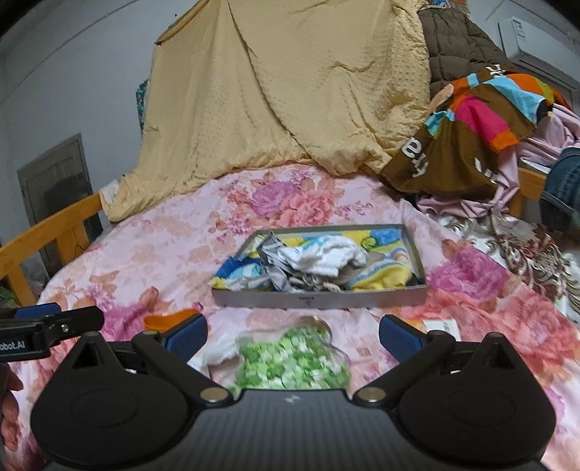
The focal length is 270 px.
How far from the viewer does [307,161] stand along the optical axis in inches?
30.91

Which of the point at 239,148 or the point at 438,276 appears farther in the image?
the point at 239,148

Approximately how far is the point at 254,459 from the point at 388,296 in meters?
0.368

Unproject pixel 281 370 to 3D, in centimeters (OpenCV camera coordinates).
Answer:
(-1.2, 12.6, 26.9)

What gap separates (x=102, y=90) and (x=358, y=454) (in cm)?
176.3

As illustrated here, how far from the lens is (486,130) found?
0.419 meters

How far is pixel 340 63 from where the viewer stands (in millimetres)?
854

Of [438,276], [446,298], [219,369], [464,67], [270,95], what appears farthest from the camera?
[270,95]

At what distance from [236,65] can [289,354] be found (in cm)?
106.5

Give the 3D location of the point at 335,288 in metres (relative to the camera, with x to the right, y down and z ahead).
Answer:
(0.062, 0.054, 0.390)

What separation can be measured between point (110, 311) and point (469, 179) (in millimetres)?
711

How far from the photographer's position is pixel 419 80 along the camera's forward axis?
0.607 metres

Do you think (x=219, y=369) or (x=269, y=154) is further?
(x=269, y=154)

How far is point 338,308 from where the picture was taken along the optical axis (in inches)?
15.73

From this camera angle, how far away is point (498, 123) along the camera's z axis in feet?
1.311

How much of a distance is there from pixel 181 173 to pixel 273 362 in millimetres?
774

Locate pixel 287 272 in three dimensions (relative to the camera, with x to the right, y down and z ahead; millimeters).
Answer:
(-10, 35, 445)

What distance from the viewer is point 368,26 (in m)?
0.770

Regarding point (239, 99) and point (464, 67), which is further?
point (239, 99)

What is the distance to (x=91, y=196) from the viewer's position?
2.092 ft

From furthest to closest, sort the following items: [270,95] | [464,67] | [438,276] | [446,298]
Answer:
[270,95], [464,67], [438,276], [446,298]

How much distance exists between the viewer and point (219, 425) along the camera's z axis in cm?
4.3

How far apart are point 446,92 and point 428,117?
0.099 m
